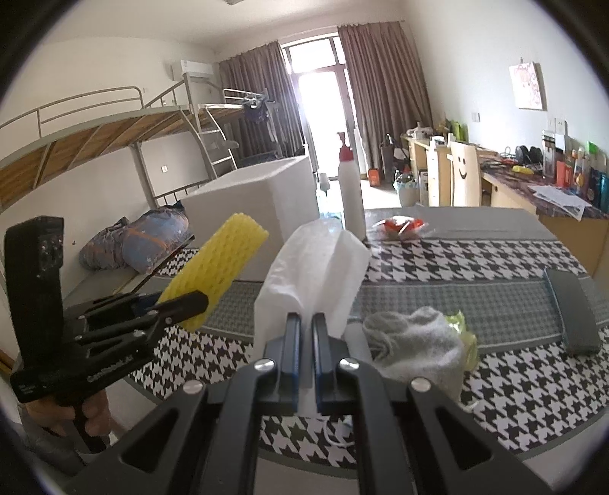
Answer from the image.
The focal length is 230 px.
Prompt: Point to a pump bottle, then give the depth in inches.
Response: (351, 194), 14.7 inches

